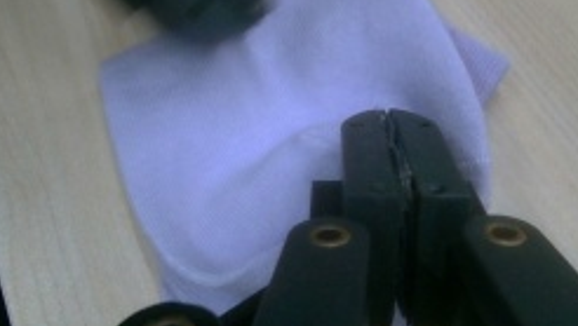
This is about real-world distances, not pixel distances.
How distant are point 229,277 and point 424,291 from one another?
0.046 m

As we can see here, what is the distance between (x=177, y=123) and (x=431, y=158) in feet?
0.268

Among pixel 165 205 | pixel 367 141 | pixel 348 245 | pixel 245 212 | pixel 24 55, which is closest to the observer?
pixel 348 245

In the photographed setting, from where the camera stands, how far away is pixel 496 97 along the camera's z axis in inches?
5.29

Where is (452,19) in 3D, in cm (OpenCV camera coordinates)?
(4.8, -4.2, 14.3)

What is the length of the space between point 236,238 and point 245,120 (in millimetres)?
34

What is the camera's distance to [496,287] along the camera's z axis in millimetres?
59

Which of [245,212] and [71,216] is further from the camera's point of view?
[71,216]

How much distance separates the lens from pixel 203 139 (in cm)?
13.9

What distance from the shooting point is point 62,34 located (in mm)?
156

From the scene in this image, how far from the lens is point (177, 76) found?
0.146 m

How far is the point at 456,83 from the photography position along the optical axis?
0.105 meters

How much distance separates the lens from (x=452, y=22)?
0.143 metres

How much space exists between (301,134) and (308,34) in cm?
3.4

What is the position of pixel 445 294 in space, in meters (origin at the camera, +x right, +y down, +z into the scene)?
(0.023, 0.019, 0.075)

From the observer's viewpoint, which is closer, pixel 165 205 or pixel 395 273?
pixel 395 273

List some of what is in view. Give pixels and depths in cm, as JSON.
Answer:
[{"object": "cloth", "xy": [229, 127], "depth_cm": 13.4}]

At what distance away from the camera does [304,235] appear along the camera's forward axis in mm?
69
